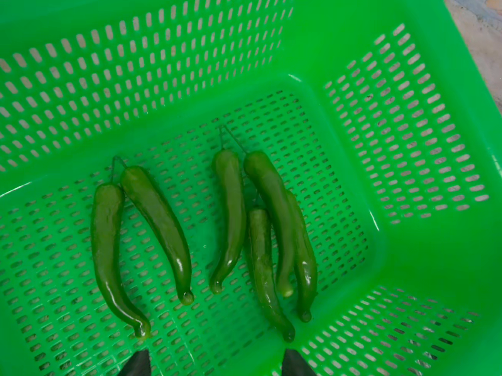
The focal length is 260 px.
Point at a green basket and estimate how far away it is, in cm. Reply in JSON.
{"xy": [4, 92], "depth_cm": 13.0}
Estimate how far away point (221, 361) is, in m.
0.201
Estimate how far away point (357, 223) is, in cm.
24.1
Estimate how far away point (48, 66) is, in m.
0.131
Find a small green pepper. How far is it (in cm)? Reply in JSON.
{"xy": [109, 196], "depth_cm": 17.6}
